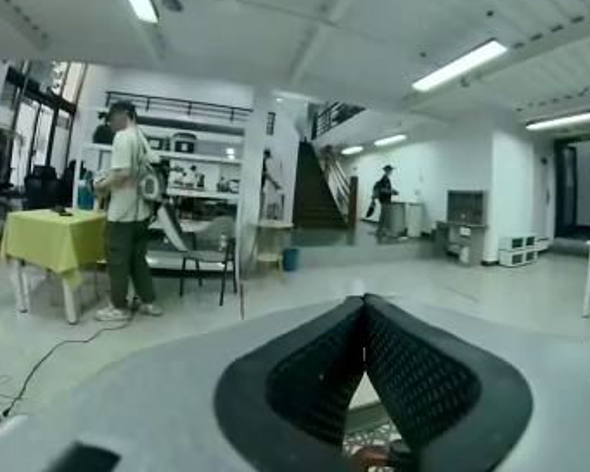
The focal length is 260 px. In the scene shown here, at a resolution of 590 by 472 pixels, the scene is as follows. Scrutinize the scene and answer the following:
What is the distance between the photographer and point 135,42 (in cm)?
268.7

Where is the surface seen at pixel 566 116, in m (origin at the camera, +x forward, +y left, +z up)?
(2.249, -3.933, 1.543)

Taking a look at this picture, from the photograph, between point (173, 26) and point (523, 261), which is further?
point (523, 261)

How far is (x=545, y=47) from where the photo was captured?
4.441ft

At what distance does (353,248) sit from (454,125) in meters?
2.999

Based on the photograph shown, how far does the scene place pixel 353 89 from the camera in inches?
140.20

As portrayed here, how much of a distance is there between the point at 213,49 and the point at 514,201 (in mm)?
5441

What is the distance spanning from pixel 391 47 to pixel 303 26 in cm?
104.1

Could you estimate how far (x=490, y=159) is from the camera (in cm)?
337.5

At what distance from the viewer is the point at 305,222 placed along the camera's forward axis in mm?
5756

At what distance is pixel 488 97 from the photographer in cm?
297.2

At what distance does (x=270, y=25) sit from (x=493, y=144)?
3.838 meters

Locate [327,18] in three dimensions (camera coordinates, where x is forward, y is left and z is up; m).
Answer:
(1.783, -0.202, 1.897)

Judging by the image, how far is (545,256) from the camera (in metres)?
3.823

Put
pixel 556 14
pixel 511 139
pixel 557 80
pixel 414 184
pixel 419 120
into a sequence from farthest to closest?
pixel 414 184
pixel 419 120
pixel 511 139
pixel 557 80
pixel 556 14

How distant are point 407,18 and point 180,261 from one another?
3.607m

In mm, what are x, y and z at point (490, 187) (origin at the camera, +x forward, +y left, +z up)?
(3451, -3148, 657)

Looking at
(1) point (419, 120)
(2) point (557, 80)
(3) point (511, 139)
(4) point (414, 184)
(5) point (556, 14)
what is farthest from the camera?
(4) point (414, 184)

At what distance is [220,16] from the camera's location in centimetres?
216.3

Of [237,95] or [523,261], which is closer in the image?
[523,261]

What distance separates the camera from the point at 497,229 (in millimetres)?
3598

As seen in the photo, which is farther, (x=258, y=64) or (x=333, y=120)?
(x=333, y=120)

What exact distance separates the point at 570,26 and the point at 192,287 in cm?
470.8
